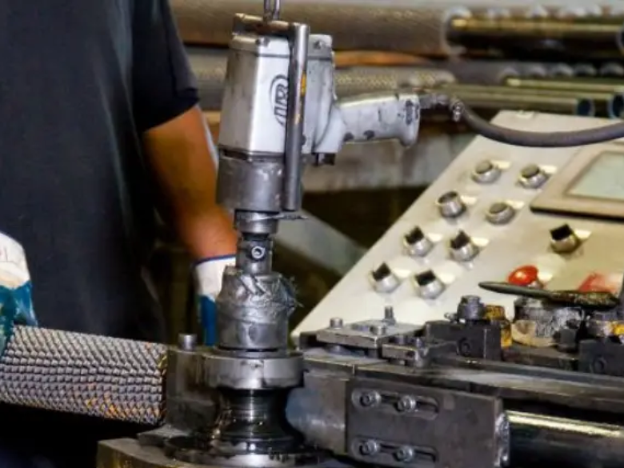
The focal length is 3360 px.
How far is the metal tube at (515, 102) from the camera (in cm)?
598.2
